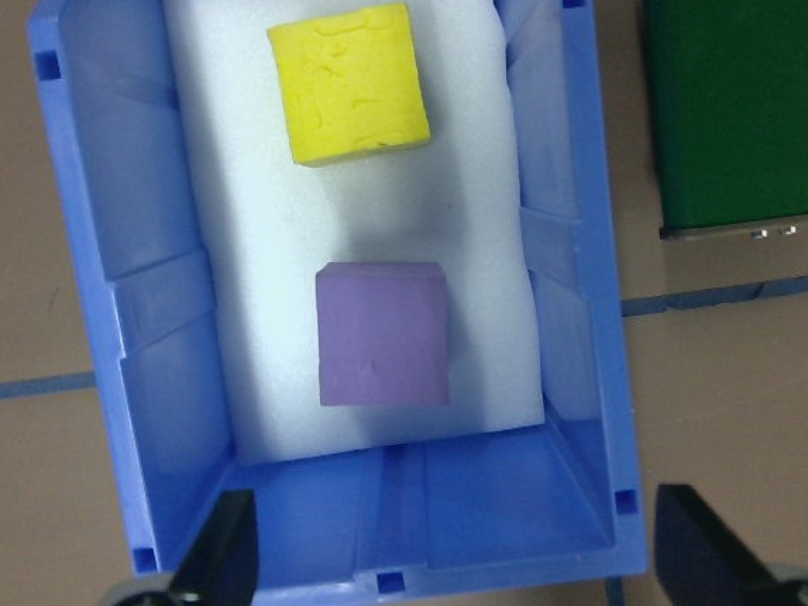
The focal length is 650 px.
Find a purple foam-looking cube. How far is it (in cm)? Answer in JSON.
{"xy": [384, 333], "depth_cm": 28.9}
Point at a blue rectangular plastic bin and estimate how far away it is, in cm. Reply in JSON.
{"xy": [566, 354], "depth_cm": 29.1}
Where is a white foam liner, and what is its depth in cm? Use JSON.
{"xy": [257, 241], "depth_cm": 34.6}
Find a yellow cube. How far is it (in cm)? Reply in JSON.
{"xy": [350, 79], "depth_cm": 27.7}
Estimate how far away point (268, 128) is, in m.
0.340
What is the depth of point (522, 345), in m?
0.351
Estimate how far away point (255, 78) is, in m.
0.337
